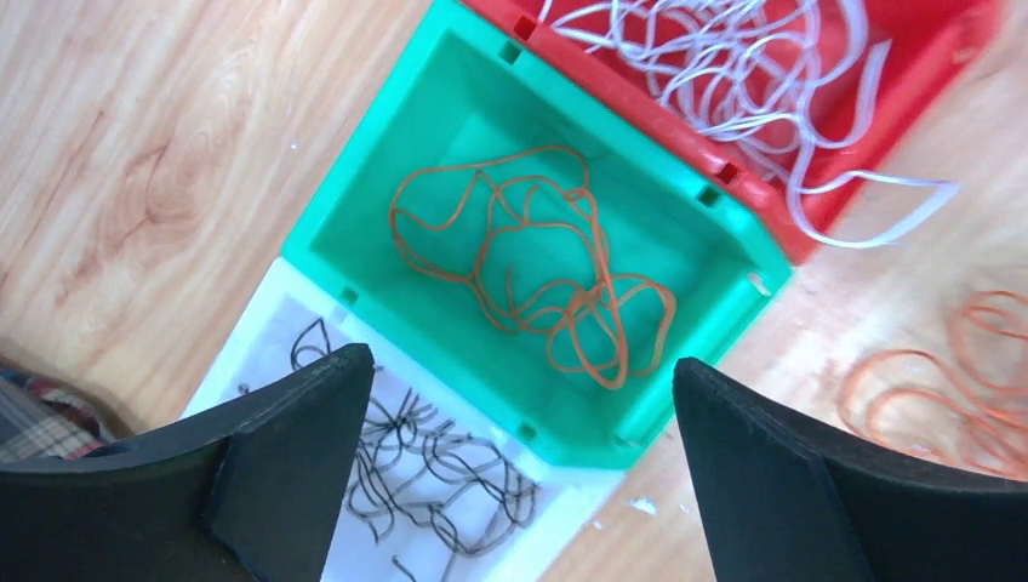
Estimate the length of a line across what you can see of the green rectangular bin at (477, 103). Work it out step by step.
Physical size ≈ 11.9 cm
Edge pixels: (438, 377), (624, 121)
Apparent size = √((624 - 438)² + (377 - 121)²) = 316 px
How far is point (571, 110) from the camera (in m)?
0.189
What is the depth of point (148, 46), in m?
0.292
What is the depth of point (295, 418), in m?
0.099
